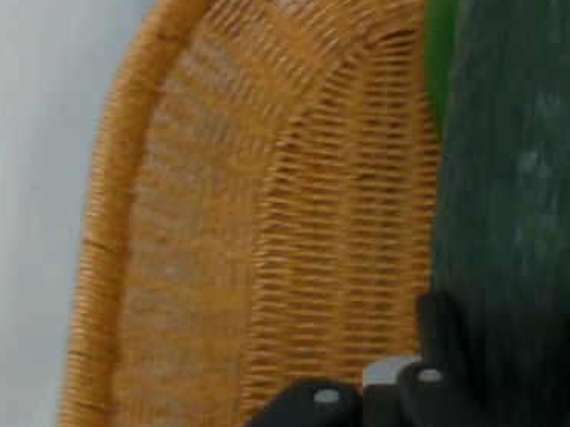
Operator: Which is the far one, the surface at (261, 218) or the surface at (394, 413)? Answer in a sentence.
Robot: The farther one is the surface at (261, 218).
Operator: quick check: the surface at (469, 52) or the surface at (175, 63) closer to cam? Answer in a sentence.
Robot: Pretty sure it's the surface at (469, 52).
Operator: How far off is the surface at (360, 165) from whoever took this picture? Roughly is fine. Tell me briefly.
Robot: About 433 mm.
